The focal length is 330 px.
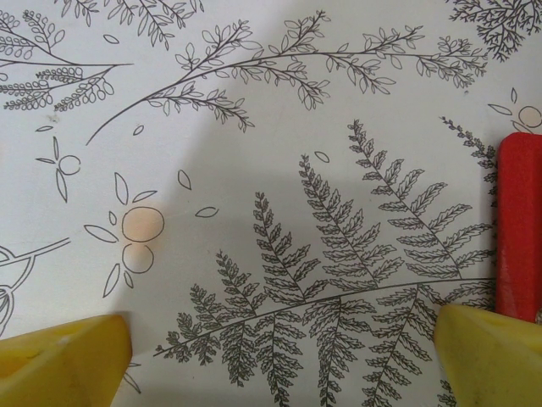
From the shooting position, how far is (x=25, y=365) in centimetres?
7.1

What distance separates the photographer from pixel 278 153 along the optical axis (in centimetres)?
10.2

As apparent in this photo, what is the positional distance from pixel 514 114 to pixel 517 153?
1.7cm

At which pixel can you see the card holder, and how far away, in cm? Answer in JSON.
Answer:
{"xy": [518, 230], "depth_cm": 9.4}

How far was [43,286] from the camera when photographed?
96 millimetres

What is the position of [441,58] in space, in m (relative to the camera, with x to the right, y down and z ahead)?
(0.055, -0.048, 0.108)

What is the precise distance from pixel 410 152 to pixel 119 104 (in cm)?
9.3

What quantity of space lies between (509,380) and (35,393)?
0.09 meters

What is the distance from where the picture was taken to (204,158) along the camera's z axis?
4.03 inches

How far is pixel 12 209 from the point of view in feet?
0.33

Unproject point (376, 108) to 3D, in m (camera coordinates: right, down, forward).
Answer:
(0.033, -0.030, 0.105)

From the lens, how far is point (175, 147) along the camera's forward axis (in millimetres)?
103

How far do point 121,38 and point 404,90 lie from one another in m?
0.10

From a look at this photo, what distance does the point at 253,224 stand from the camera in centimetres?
9.9

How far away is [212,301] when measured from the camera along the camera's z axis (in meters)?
0.10
